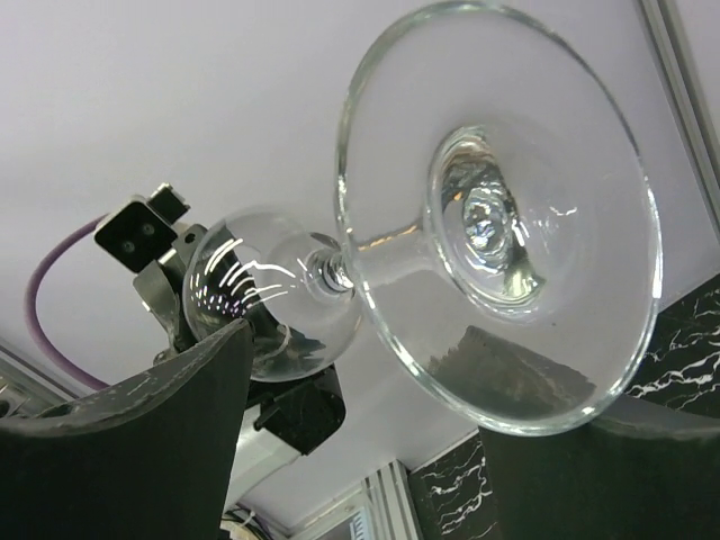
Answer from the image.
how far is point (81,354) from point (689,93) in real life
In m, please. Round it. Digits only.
0.99
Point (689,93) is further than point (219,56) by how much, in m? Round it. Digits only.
0.08
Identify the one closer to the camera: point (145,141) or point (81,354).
point (145,141)
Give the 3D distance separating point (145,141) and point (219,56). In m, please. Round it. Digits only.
0.15
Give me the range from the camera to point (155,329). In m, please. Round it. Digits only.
0.68
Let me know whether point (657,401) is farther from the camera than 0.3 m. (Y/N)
Y
